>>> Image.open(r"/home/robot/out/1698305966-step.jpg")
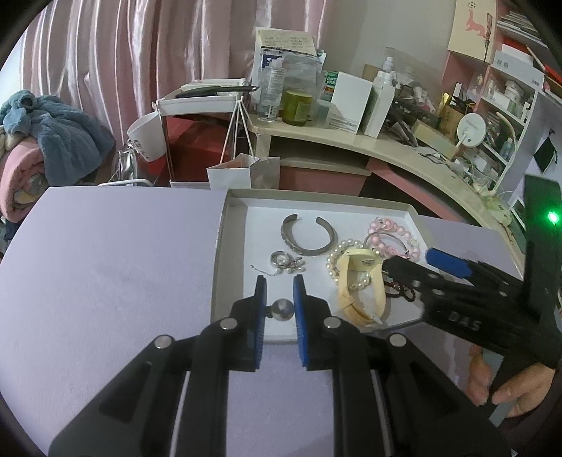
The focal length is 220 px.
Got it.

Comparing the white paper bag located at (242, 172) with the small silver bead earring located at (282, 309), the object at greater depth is the white paper bag.
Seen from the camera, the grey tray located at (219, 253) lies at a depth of 8.4 inches.
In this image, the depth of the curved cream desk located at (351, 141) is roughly 22.5 inches.
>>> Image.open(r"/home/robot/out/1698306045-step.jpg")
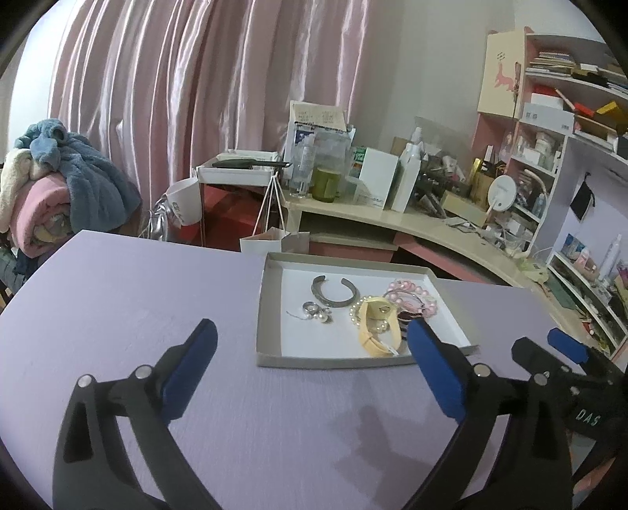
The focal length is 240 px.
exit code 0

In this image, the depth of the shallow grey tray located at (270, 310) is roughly 11.9 inches.
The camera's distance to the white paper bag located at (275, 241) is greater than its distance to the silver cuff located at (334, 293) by 10.2 inches.
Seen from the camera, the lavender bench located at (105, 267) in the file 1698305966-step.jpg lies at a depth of 7.6 inches.
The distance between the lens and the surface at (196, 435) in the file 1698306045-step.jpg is 5.9 inches.
